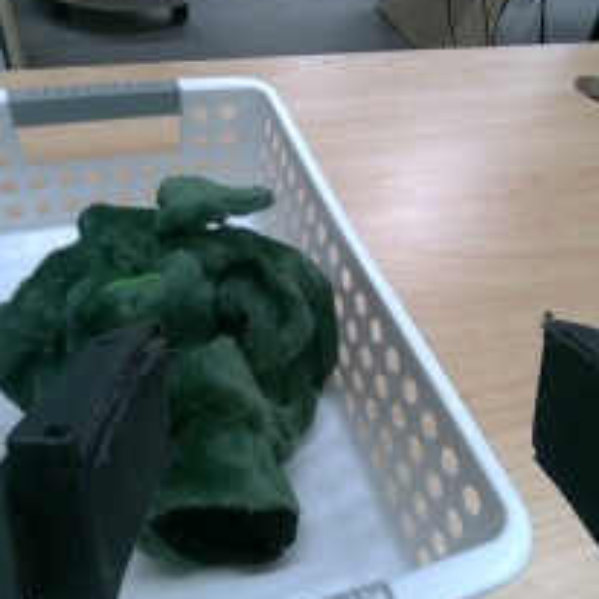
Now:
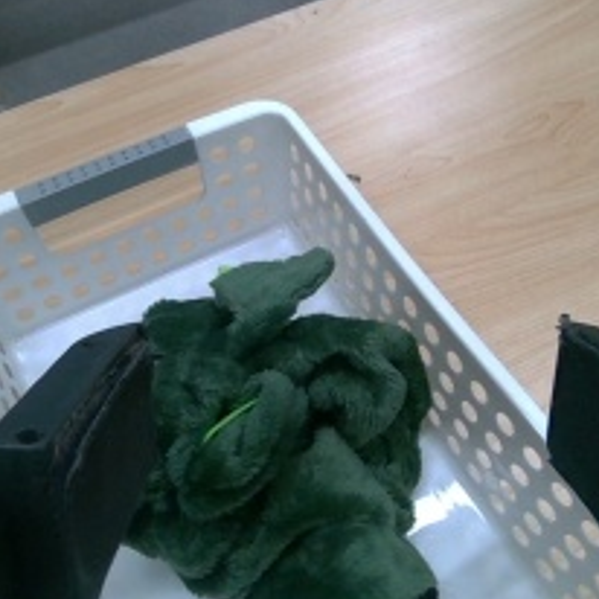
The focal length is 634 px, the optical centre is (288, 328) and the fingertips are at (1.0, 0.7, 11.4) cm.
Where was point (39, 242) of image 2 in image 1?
[16, 145]
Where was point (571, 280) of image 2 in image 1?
[498, 307]
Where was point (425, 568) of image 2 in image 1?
[291, 494]
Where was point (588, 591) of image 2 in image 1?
[440, 535]
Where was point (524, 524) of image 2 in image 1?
[397, 475]
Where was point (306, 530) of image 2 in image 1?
[183, 415]
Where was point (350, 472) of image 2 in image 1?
[237, 372]
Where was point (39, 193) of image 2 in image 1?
[28, 96]
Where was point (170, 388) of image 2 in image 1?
[90, 246]
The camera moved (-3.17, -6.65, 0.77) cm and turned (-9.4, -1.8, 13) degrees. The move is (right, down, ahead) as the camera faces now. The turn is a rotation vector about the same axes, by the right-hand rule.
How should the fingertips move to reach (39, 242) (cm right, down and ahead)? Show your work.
In image 1: (16, 145)
Lens distortion: small
Without the rotation = (16, 145) rotated by (9.4, 1.8, -13) degrees = (-22, 99)
Disparity in y = 99 − 242 = -143 px
Pixels from centre = 99 − 328 = -229 px
Depth = (focal length × move down − pixels from centre × move ahead) / disparity = (634 × (-6.65) − (-229) × 0.77) / (-143) = (-4216.1 − (-176.33)) / (-143) = -4039.77 / (-143) = 28.3 cm
Right of the camera = (x − centre x) × depth / focal length = (39 − 288) × 28.3 / 634 = -11.1 cm
Down from the camera = (y − centre y) × depth / focal length = (242 − 328) × 28.3 / 634 = -3.8 cm
From the fingertips = (right, down, depth) − fingertips = (-11.1, -3.8, 28.3) − (1.0, 0.7, 11.4) = (-12.1, -4.5, 16.9) cm
Between the fingers? no
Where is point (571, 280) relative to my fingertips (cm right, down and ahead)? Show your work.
In image 1: (498, 307)
Lens distortion: small
Without the rotation = (498, 307) rotated by (9.4, 1.8, -13) degrees = (503, 150)
Disparity in y = 150 − 280 = -130 px
Pixels from centre = 150 − 328 = -178 px
Depth = (focal length × move down − pixels from centre × move ahead) / disparity = (634 × (-6.65) − (-178) × 0.77) / (-130) = (-4216.1 − (-137.06)) / (-130) = -4079.04 / (-130) = 31.4 cm
Right of the camera = (x − centre x) × depth / focal length = (571 − 288) × 31.4 / 634 = 14.0 cm
Down from the camera = (y − centre y) × depth / focal length = (280 − 328) × 31.4 / 634 = -2.4 cm
From the fingertips = (right, down, depth) − fingertips = (14.0, -2.4, 31.4) − (1.0, 0.7, 11.4) = (13.0, -3.1, 20.0) cm
Between the fingers? no
